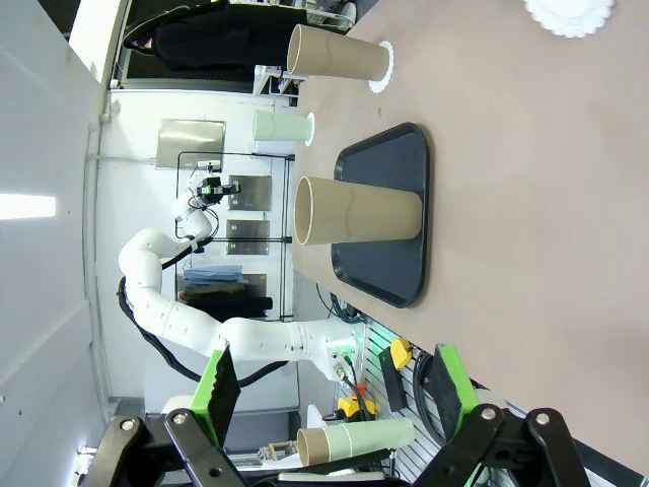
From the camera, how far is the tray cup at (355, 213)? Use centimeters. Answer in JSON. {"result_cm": 43.9}
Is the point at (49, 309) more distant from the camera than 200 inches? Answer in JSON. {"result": false}
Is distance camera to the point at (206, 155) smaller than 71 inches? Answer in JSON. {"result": false}
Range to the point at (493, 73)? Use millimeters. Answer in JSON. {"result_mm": 339}
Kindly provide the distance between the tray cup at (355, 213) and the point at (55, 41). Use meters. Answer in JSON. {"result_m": 3.461}
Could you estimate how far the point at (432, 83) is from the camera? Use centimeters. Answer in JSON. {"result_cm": 44.7}
